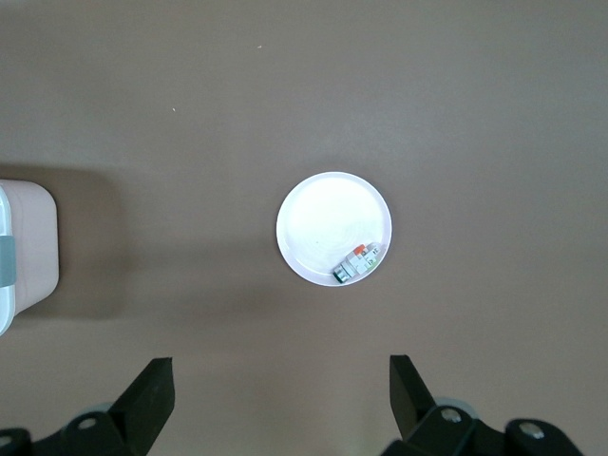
- For alignment with the small white plate at (334, 213), how much vertical motion in the tool frame does the gripper need? Roughly is fine. Use a full sentence.
- On the wrist cam picture, the small white plate at (334, 213) is away from where the fingers aim, vertically, by 4 centimeters up.
- Would the hand remain short of the small white plate at (334, 213) following a 70 centimeters forward move along its axis? (Y/N)
- N.
- sideways move needed to align with the small white plate at (334, 213)? Roughly is fine. Use a full sentence.
- The lateral shift required before the jaws line up with the small white plate at (334, 213) is 6 centimeters to the right.
